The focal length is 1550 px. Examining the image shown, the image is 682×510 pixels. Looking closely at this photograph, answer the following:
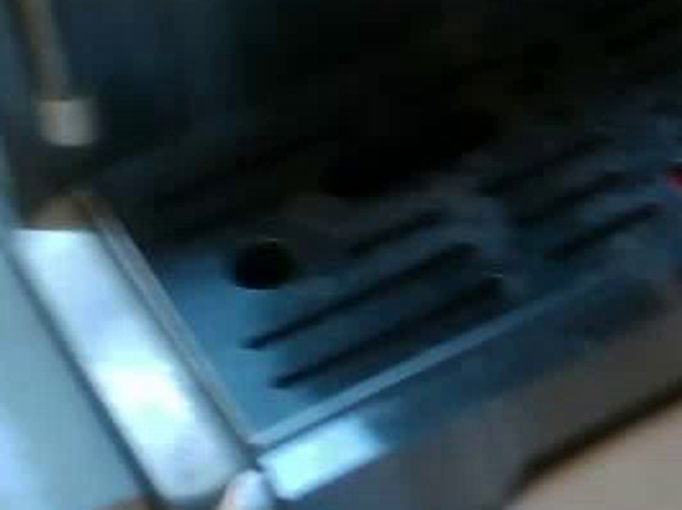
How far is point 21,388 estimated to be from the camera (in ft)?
1.304

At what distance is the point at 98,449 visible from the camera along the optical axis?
15.01 inches

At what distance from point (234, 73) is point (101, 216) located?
0.188 ft

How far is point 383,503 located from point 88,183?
131 mm

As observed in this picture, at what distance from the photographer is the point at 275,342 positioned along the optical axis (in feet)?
1.291

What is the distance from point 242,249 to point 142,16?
0.225 ft

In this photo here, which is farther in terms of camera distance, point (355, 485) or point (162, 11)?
point (162, 11)

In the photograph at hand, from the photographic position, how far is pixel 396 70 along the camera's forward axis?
46.7 cm

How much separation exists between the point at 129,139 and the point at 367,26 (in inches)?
3.12

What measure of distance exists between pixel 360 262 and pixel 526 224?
0.151 ft

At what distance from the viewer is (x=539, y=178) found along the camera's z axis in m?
0.429

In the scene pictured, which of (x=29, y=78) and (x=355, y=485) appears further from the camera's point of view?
(x=29, y=78)

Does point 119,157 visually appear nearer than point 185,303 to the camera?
No

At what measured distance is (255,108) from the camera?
45.7cm

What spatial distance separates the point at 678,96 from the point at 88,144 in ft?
0.549

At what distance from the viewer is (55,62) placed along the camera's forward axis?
40.5cm

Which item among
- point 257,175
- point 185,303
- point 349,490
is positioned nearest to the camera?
point 349,490

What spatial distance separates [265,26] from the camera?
44.3cm

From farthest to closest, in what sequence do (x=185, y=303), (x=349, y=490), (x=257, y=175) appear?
(x=257, y=175) → (x=185, y=303) → (x=349, y=490)

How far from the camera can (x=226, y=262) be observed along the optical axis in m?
0.415

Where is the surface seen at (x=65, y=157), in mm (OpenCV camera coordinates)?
(-77, -27, 433)

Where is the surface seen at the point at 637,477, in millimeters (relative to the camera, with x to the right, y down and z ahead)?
(80, 61, 424)

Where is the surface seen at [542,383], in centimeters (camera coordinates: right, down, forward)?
(5.0, 3.2, 38.8)
